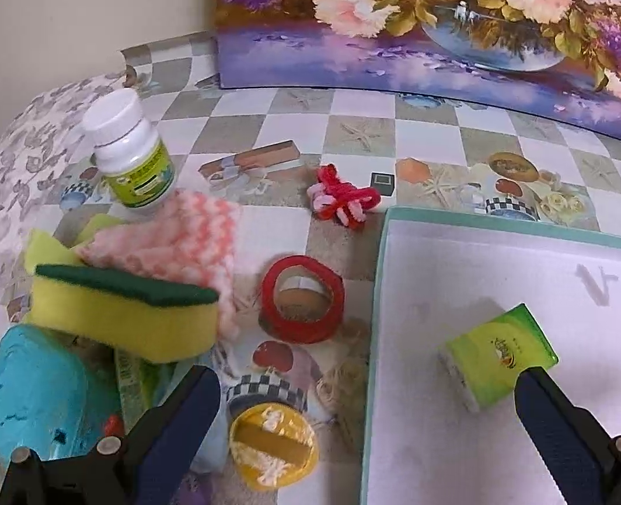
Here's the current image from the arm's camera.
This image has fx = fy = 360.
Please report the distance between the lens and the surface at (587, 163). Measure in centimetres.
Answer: The surface at (587, 163) sits about 29.6 centimetres away.
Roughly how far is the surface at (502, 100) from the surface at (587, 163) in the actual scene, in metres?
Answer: Close to 0.121 metres.
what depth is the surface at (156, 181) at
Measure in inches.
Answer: It's about 10.8 inches away.
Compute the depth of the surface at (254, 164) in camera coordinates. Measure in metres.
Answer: Roughly 0.317 metres.
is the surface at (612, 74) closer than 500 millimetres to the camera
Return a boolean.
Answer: true
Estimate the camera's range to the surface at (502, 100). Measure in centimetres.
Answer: About 34.1 centimetres.
